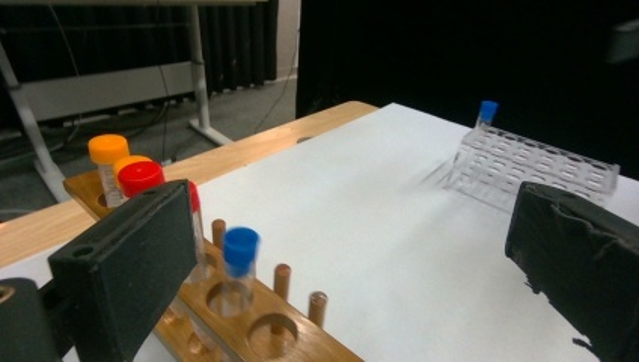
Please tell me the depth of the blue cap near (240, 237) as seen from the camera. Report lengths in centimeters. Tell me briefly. That's 15.1 cm.
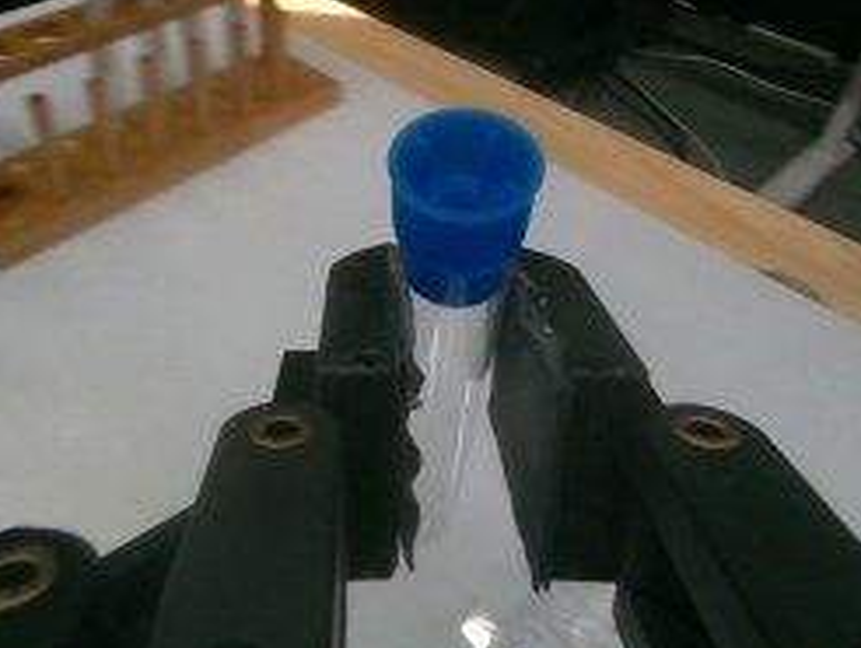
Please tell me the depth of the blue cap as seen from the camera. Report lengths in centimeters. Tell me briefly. That's 7.4 cm.
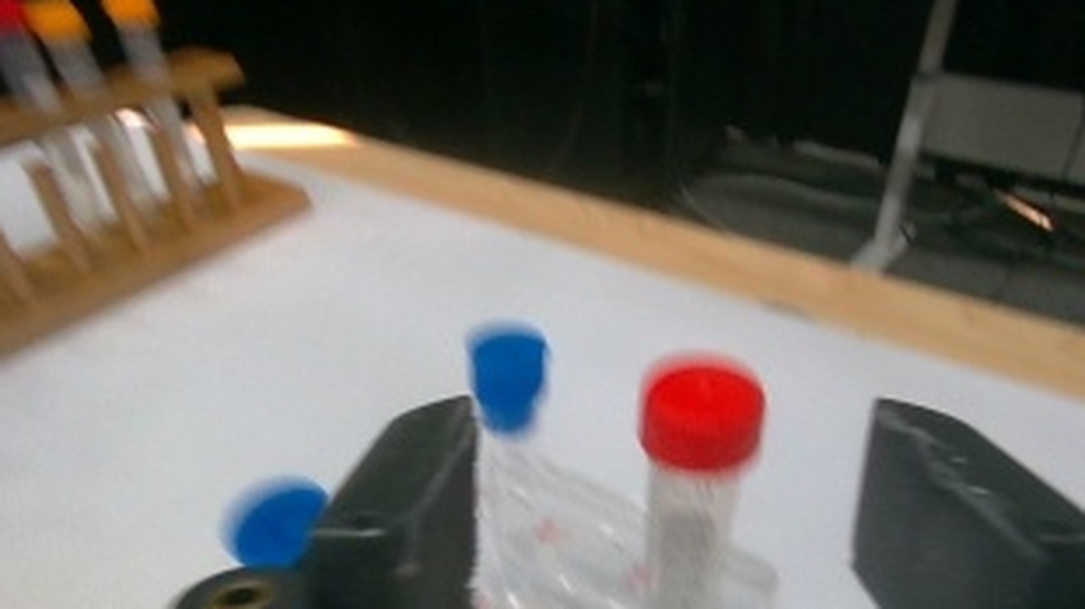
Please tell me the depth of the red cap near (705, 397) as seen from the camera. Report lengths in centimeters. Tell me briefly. That's 12.5 cm.
